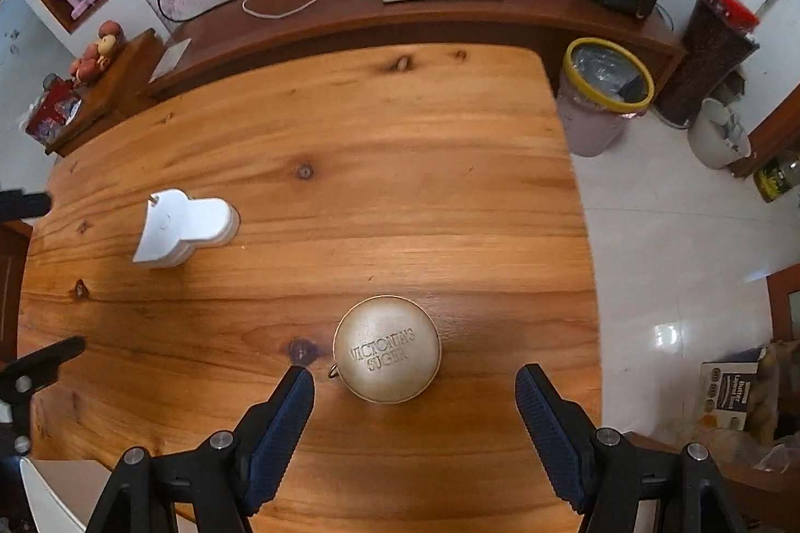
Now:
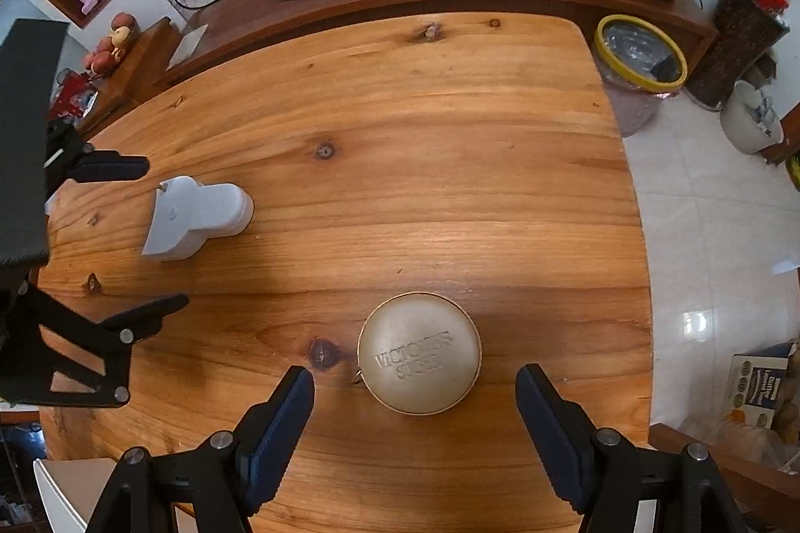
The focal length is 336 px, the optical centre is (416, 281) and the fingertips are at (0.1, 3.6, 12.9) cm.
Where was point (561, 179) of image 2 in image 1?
[515, 197]
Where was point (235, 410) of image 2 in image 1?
[223, 407]
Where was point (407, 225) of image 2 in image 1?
[377, 238]
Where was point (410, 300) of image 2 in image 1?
[379, 302]
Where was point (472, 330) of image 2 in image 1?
[432, 328]
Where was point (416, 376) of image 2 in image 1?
[384, 368]
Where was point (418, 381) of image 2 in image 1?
[386, 372]
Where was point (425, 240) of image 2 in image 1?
[392, 251]
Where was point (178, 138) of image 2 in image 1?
[168, 153]
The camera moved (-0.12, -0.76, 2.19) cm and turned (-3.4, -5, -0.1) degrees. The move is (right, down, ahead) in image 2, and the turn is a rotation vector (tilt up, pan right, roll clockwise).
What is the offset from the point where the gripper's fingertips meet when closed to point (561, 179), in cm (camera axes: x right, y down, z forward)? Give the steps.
In image 1: (515, 197)
Lens distortion: too large to triangulate
Depth by eye ≈ 15.6 cm
Right of the camera ≈ 7.5 cm
Down from the camera ≈ -5.3 cm
Offset = (right, down, depth) - fingertips = (7.5, -5.3, 15.6) - (0.1, 3.6, 12.9) = (7.4, -8.9, 2.7) cm
Between the fingers? no
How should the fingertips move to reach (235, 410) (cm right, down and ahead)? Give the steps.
In image 1: (223, 407)
Lens distortion: noticeable, but triangulation still works here
With the camera's turn undone = (223, 407) rotated by (3.4, 5, 0.1) degrees = (263, 379)
Disparity in y = 379 - 410 = -31 px
Pixels from centre = 379 - 281 = 98 px
Depth = (focal length × move down - pixels from centre × move ahead) / disparity = (336 × (-0.76) - 98 × 2.19) / (-31) = (-255.36 - 214.62) / (-31) = -469.98 / (-31) = 15.2 cm
Right of the camera ≈ -9.7 cm
Down from the camera ≈ 6.9 cm
Offset = (right, down, depth) - fingertips = (-9.7, 6.9, 15.2) - (0.1, 3.6, 12.9) = (-9.8, 3.3, 2.3) cm
Between the fingers? no
